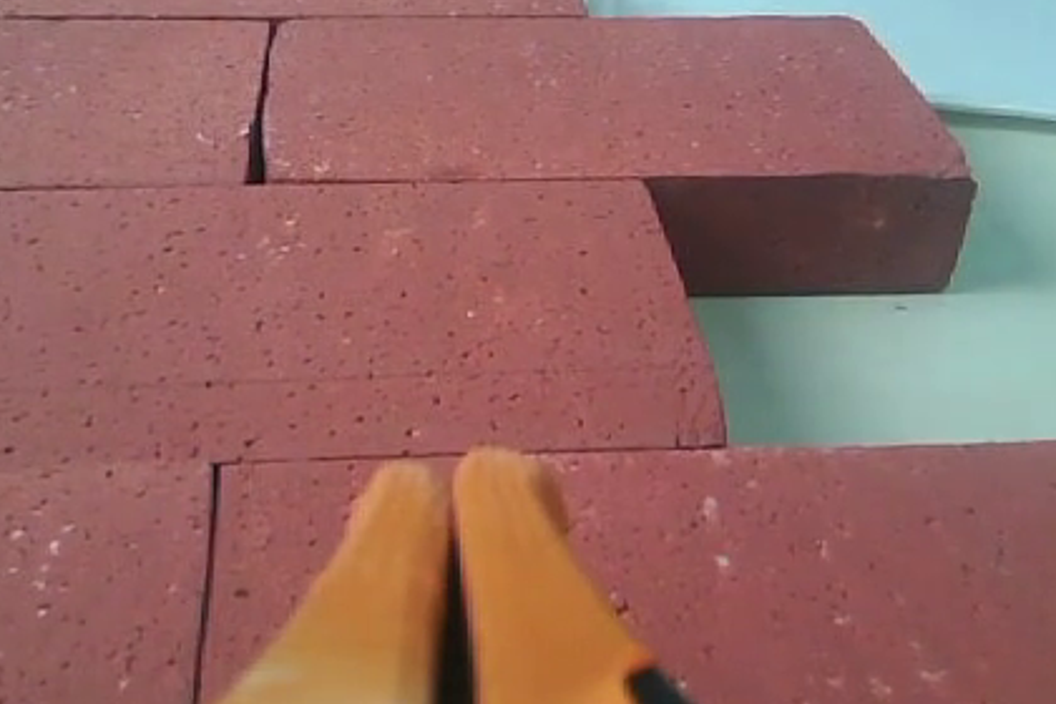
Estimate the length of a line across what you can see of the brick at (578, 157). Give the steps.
Physical size ≈ 23.1 cm
Endpoints: (267, 157), (964, 157)
Size in the image = 964 − 267 = 697 px
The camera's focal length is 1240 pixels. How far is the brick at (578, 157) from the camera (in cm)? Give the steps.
Distance from the camera = focal length × physical size / size in the image = 1240 × 23.1 / 697 = 41.1 cm
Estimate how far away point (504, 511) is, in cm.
10.4
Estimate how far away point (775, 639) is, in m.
0.257
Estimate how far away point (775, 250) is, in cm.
41.9
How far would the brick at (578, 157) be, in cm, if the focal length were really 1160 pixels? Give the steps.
Distance from the camera = focal length × physical size / size in the image = 1160 × 23.1 / 697 = 38.4 cm
